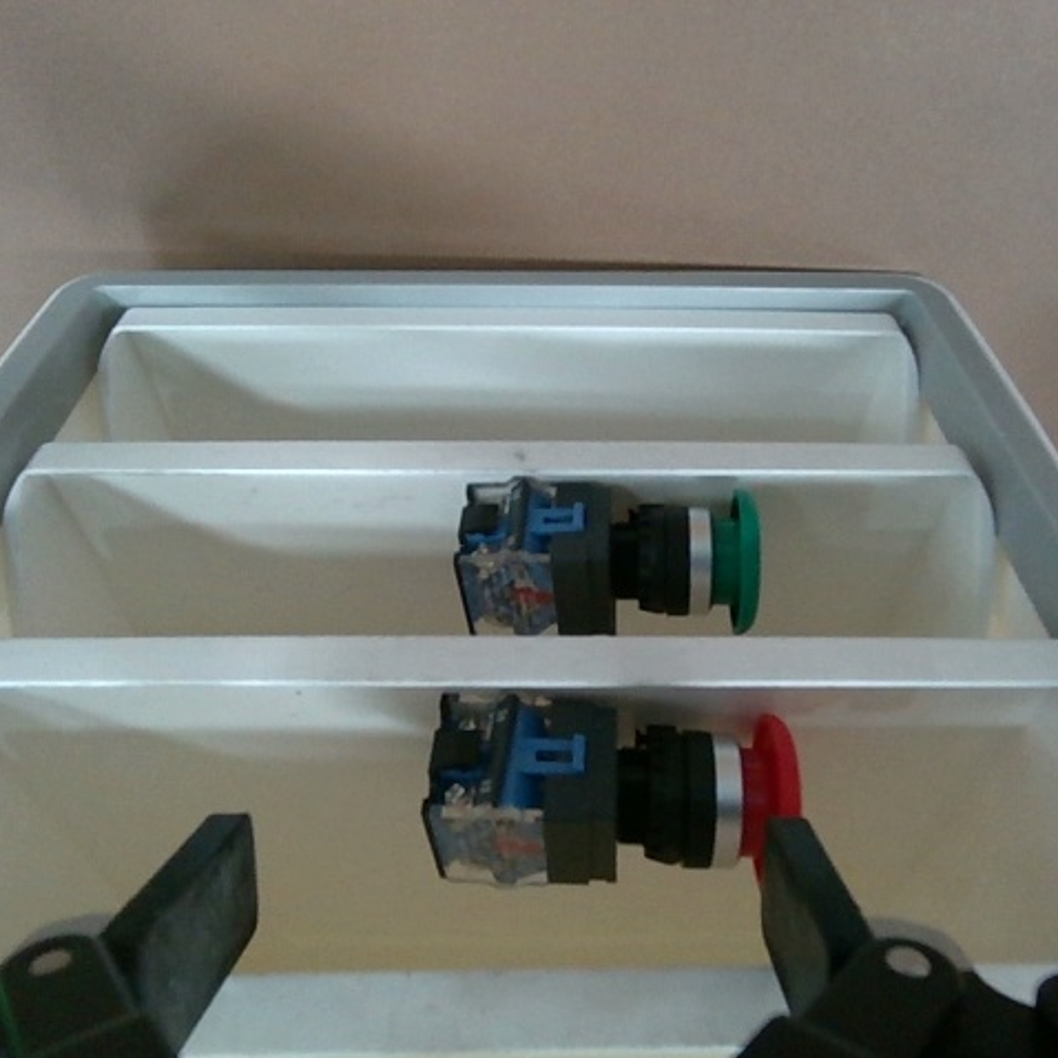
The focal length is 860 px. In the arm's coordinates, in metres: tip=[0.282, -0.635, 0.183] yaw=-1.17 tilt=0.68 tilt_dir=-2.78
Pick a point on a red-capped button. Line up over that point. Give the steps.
Red-capped button: at (614, 786)
Where the gripper would land: (517, 772)
Gap right in the image ≈ 0.021 m
Gap up in the image ≈ -0.002 m
Image right, in the arm's axes = (cos(yaw), sin(yaw)) = (cos(-1.17), sin(-1.17)) = (0.390, -0.921)
Image up, in the arm's axes = (-sin(yaw), cos(yaw)) = (0.921, 0.390)
Move = gap right * image right + gap up * image up = 0.021 * (0.390, -0.921) + (-0.002) * (0.921, 0.390) = (0.006, -0.020) m
New position = tip + move = (0.282, -0.635) + (0.006, -0.020) = (0.288, -0.655) m
Length of the move = sqrt(0.006^2 + (-0.020)^2) = 0.021 m
Lined up before moving (within 0.02 m)? 0.021 >= 0.02, so no
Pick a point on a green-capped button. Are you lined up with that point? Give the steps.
Green-capped button: at (614, 558)
Where the gripper would land: (517, 772)
Gap right in the image ≈ 0.021 m
Gap up in the image ≈ 0.002 m
Image right, in the arm's axes = (cos(yaw), sin(yaw)) = (cos(-1.17), sin(-1.17)) = (0.390, -0.921)
Image up, in the arm's axes = (-sin(yaw), cos(yaw)) = (0.921, 0.390)
Move = gap right * image right + gap up * image up = 0.021 * (0.390, -0.921) + 0.002 * (0.921, 0.390) = (0.010, -0.019) m
New position = tip + move = (0.282, -0.635) + (0.010, -0.019) = (0.292, -0.654) m
Length of the move = sqrt(0.010^2 + (-0.019)^2) = 0.021 m
Lined up (within 0.02 m)? 0.021 >= 0.02, so no
